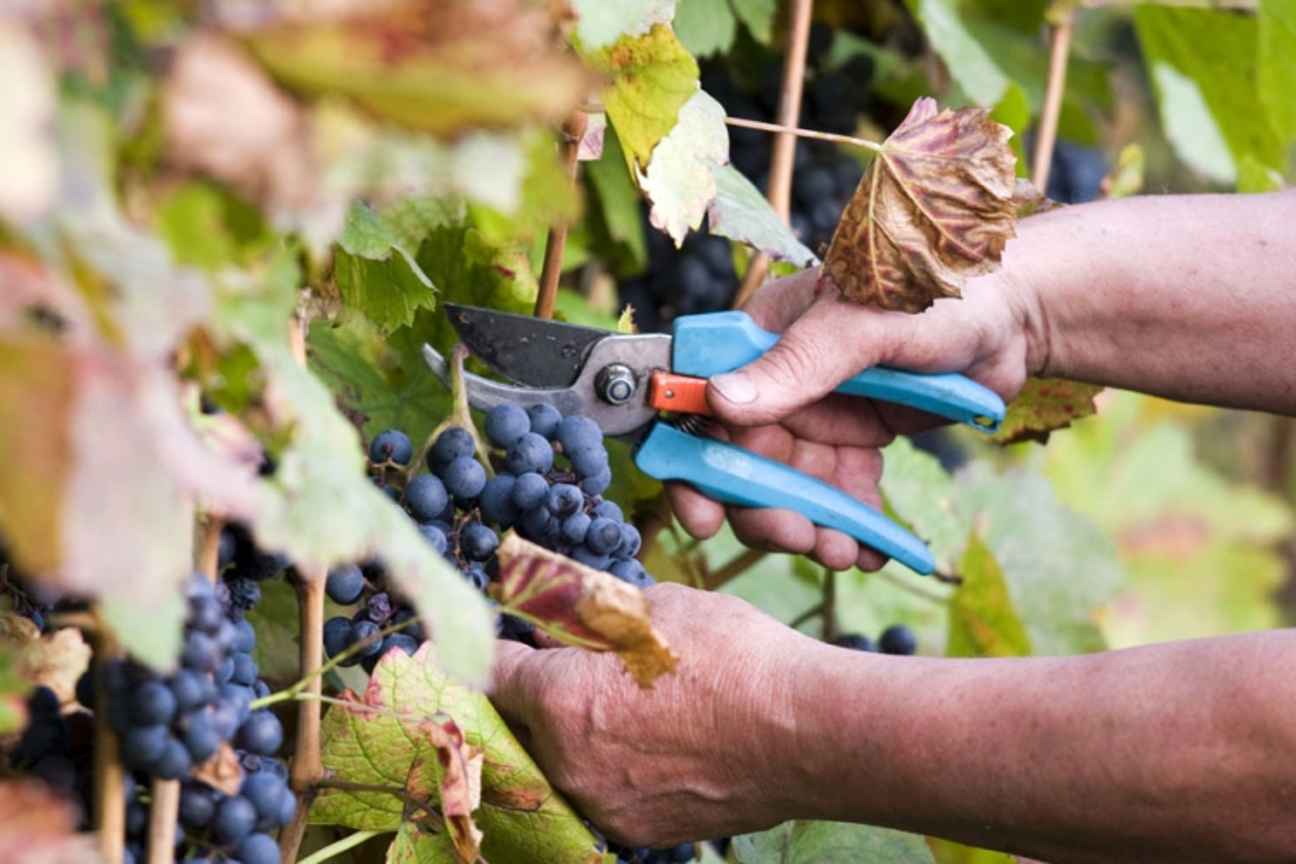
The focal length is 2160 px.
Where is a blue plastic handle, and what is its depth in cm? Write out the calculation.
Position in the image: (883, 384)
Edge pixels: (676, 336), (1001, 412)
Apparent size = sqrt((1001 - 676)^2 + (412 - 336)^2) = 334 px
Physical size: about 12.2 cm
Distance = focal length * physical size / apparent size = 2160 * 12.2 / 334 = 78.9 cm
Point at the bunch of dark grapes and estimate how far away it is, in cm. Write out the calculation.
Position in the image: (481, 512)
Edge pixels: (325, 622), (605, 450)
Apparent size = sqrt((605 - 325)^2 + (622 - 450)^2) = 329 px
Physical size: about 10.6 cm
Distance = focal length * physical size / apparent size = 2160 * 10.6 / 329 = 69.6 cm
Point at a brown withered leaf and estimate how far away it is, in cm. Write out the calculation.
Position in the image: (927, 211)
Edge pixels: (863, 303), (992, 120)
Apparent size = sqrt((992 - 863)^2 + (303 - 120)^2) = 224 px
Physical size: about 7.7 cm
Distance = focal length * physical size / apparent size = 2160 * 7.7 / 224 = 74.2 cm
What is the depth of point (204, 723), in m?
0.551
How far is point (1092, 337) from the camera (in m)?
0.882
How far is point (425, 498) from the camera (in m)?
0.675
